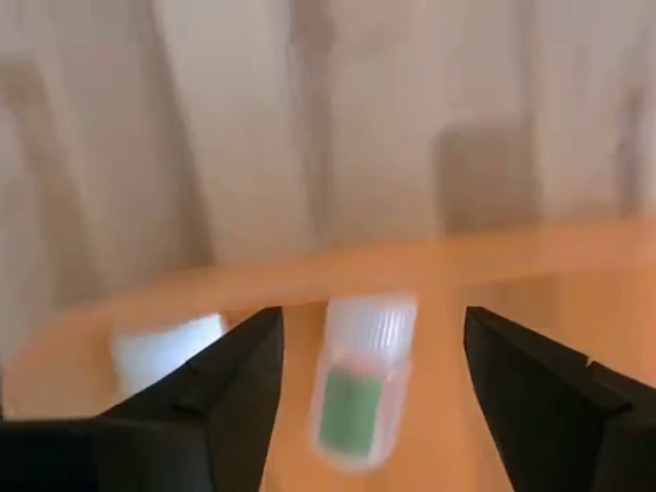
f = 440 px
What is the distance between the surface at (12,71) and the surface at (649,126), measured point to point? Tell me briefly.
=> Going straight from the surface at (12,71) to the surface at (649,126) covers 0.236 m.
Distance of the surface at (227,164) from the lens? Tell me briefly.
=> From the viewpoint of this photo, the surface at (227,164) is 0.163 m away.
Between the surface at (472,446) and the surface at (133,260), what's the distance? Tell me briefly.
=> Between the surface at (472,446) and the surface at (133,260), the distance is 0.161 m.
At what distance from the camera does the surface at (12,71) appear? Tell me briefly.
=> Along the camera's viewing axis, the surface at (12,71) is 0.152 m out.
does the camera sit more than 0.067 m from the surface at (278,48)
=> yes
